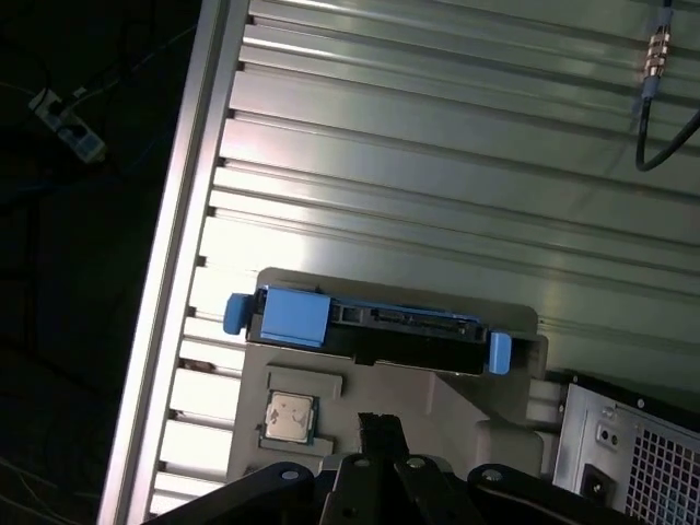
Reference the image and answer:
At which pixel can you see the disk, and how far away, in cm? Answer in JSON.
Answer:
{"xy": [372, 324], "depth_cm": 18.1}

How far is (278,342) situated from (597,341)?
0.278 m

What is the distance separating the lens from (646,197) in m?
0.344

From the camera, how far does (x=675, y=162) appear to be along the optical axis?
34.6 centimetres

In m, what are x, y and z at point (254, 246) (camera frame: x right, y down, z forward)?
(-0.074, -0.017, 0.336)

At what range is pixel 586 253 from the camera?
0.342 meters

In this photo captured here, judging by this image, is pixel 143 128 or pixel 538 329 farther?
pixel 143 128

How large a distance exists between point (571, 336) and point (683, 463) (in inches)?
4.70

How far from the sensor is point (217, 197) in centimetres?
33.7

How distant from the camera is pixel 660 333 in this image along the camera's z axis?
0.339 metres

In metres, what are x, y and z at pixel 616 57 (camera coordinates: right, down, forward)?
(0.217, -0.172, 0.349)

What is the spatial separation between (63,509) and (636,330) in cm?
136.6

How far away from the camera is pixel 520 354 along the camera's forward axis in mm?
314

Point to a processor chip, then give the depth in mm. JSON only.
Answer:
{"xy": [290, 416], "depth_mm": 314}

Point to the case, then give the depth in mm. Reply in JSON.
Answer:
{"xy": [634, 461], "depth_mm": 266}

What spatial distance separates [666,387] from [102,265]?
1.182 metres

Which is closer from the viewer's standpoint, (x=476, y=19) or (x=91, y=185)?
(x=476, y=19)

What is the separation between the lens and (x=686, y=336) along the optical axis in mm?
340

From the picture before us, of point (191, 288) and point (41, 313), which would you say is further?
point (41, 313)

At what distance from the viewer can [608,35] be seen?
1.148ft
